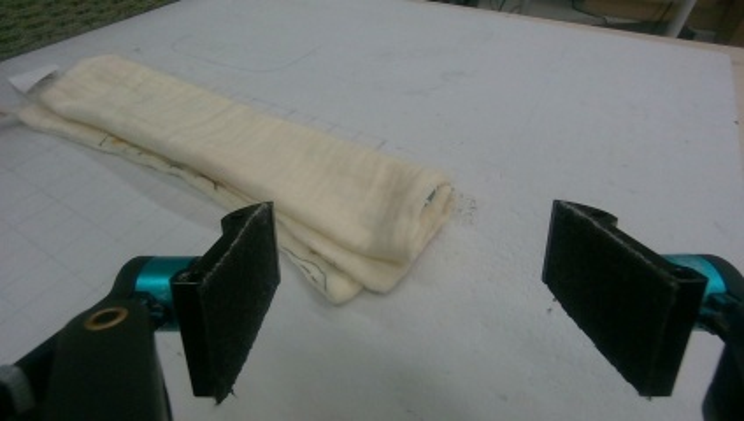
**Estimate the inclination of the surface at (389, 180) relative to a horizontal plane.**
About 17 deg

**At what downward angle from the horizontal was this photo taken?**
About 45 deg

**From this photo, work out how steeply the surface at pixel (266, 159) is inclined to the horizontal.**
About 6 deg

